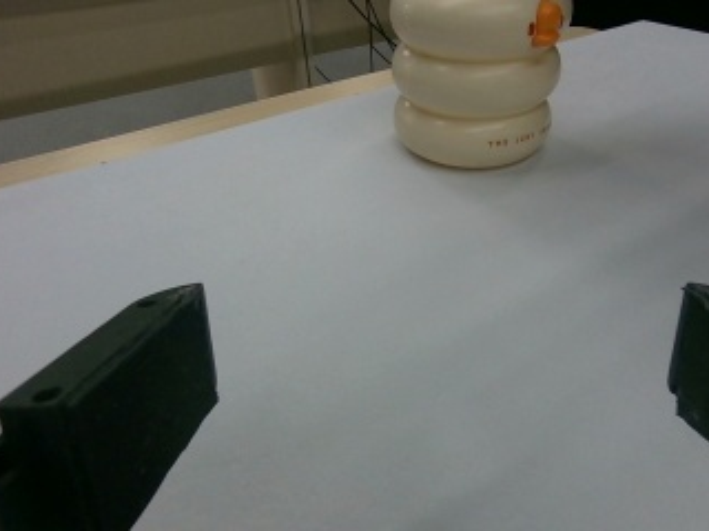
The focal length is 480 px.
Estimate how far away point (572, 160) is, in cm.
31.5
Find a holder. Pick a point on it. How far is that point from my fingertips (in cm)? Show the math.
Where the fingertips would meet: at (444, 297), depth ~ 11.4 cm
Holder: at (477, 100), depth ~ 26.8 cm
Ahead = object depth - fingertip depth = 26.8 - 11.4 = 15.4 cm
Right of the fingertips ~ 3.2 cm
Down from the fingertips ~ -10.0 cm
Straight-line distance = sqrt(ahead**2 + right**2 + down**2) = sqrt(15.4**2 + 3.2**2 + (-10.0)**2) = 18.6 cm
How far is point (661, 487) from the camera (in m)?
0.150
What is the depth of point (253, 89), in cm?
206.3
